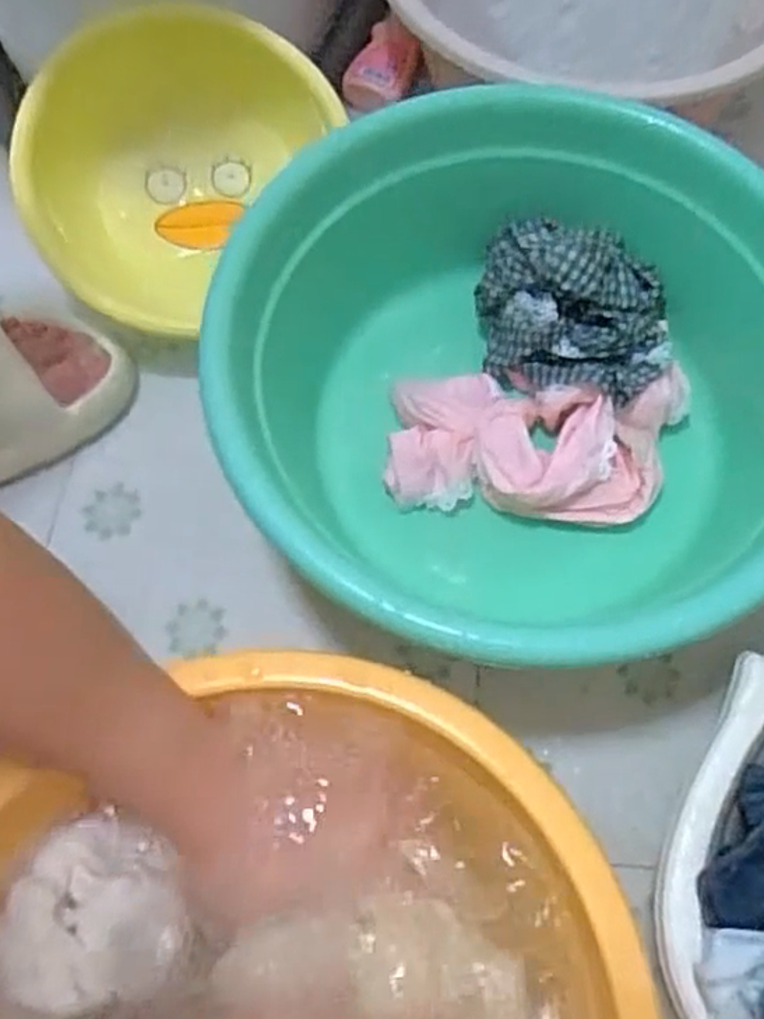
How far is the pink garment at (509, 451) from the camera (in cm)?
61.1
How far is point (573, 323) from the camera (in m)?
0.58
